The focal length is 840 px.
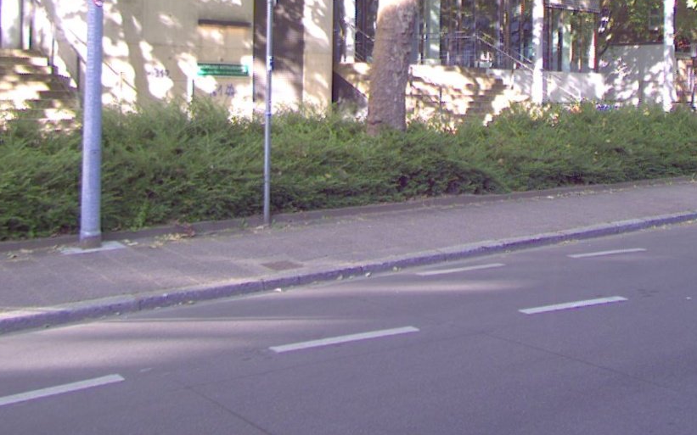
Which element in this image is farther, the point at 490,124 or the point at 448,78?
the point at 448,78

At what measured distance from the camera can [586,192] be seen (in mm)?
12559

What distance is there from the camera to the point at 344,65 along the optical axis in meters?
20.7

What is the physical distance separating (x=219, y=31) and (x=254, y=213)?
9.27m

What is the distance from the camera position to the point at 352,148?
10.9 m

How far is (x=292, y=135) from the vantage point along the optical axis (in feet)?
35.8

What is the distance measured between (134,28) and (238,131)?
681 cm

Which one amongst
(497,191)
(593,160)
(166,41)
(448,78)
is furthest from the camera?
(448,78)

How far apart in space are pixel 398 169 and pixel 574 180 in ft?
12.4

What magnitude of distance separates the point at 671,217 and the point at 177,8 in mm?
10725

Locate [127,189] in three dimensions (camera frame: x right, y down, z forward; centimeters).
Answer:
(-233, -30, 907)

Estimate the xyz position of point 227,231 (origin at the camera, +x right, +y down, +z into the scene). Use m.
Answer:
(-1.28, 0.12, 9.08)

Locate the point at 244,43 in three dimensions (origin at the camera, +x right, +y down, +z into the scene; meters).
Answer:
(-2.26, -3.64, 18.21)

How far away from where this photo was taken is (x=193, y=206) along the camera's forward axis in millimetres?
9169

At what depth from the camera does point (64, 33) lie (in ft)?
48.6

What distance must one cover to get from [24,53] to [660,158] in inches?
472

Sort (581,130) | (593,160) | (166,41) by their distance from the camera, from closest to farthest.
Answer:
(593,160), (581,130), (166,41)

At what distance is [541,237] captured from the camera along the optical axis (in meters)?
9.42

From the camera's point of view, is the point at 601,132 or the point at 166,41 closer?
the point at 601,132

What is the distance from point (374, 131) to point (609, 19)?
35.1m

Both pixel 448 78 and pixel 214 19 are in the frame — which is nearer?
pixel 214 19

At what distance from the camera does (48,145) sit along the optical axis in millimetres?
9287

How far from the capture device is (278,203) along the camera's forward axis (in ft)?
32.5
